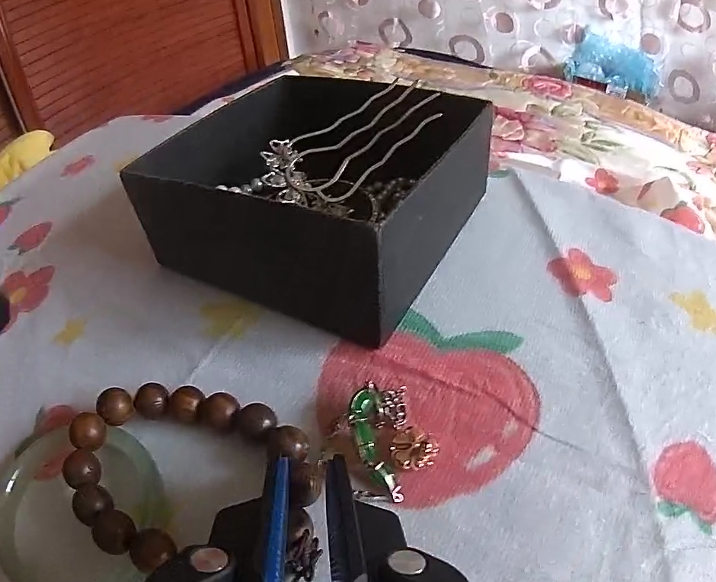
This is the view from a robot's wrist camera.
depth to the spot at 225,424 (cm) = 15
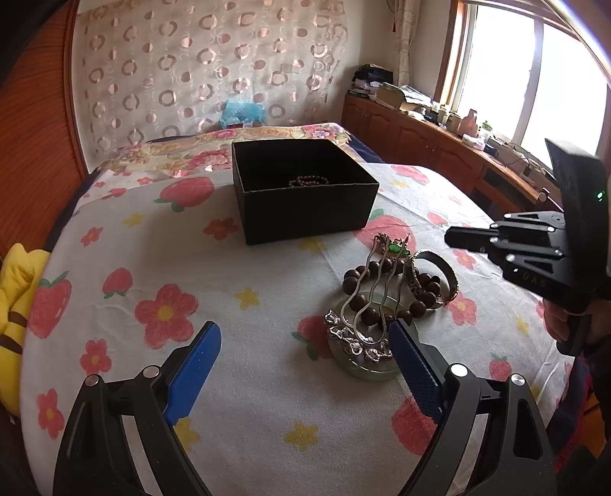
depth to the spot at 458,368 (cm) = 6
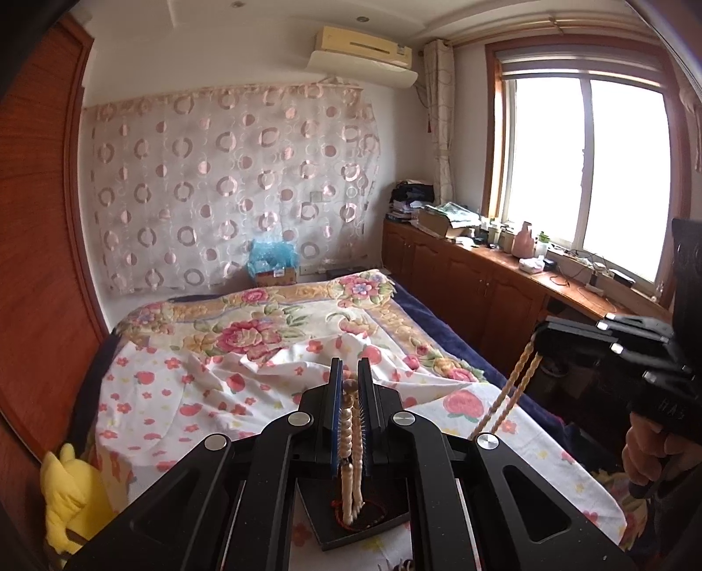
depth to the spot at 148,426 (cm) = 51
